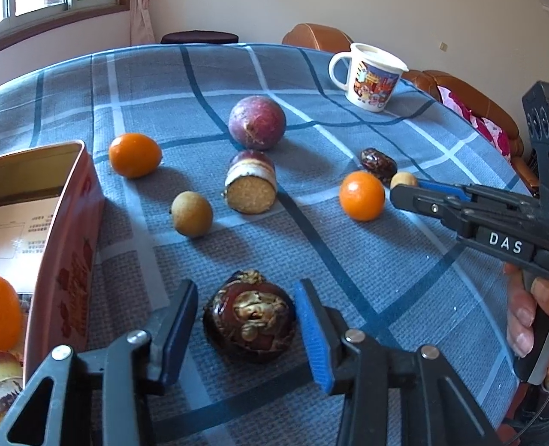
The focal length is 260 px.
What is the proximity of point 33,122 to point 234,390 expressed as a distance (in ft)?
1.130

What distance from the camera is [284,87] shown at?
36.7cm

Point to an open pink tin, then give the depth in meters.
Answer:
(77,227), 0.109 meters

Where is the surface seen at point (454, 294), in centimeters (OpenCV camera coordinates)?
(14.5, 5.6, 16.7)

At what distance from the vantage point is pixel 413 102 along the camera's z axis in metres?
0.404

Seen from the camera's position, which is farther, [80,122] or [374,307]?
[80,122]

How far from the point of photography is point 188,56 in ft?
0.985

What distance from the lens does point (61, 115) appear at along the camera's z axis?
212 millimetres

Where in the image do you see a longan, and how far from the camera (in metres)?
(192,213), 0.146 metres

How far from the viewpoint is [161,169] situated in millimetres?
195

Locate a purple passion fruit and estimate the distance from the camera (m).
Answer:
[257,122], 0.208 m

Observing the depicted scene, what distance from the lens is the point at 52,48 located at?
0.785m

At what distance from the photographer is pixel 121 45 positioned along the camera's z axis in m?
1.498

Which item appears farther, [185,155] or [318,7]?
[318,7]

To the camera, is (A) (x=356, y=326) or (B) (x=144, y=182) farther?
(B) (x=144, y=182)

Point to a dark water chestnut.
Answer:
(249,321)

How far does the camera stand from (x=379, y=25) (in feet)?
5.882

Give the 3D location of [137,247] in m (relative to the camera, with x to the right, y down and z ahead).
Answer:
(-0.082, 0.015, 0.142)

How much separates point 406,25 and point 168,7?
2.234 meters

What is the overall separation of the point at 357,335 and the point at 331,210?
0.427 feet

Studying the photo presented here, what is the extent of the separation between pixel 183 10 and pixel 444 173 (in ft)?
8.194
